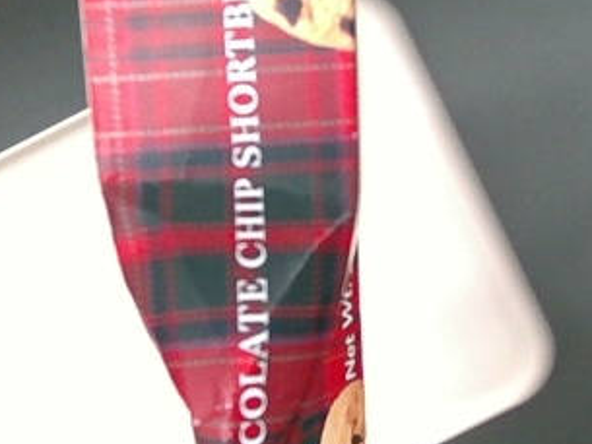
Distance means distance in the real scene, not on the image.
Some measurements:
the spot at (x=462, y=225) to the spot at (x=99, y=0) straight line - 37 cm
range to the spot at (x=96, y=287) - 45 cm
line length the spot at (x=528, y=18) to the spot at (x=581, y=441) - 26 cm
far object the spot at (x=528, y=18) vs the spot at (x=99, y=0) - The spot at (x=528, y=18)
